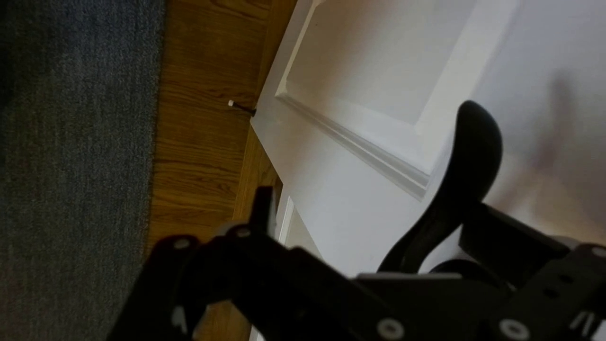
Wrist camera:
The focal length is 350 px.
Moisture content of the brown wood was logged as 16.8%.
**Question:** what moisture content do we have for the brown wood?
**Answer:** 16.8%

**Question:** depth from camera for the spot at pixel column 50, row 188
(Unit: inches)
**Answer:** 38 inches

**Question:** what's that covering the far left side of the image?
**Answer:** dark grey carpet

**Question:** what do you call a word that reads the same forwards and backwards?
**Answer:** a palindrome

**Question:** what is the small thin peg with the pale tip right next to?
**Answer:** corner of the white panel

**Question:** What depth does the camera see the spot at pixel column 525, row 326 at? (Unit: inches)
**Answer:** 3 inches

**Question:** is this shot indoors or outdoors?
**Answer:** indoors

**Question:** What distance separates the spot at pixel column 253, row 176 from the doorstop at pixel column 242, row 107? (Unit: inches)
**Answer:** 9 inches

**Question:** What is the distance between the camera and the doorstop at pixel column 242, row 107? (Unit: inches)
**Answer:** 40 inches

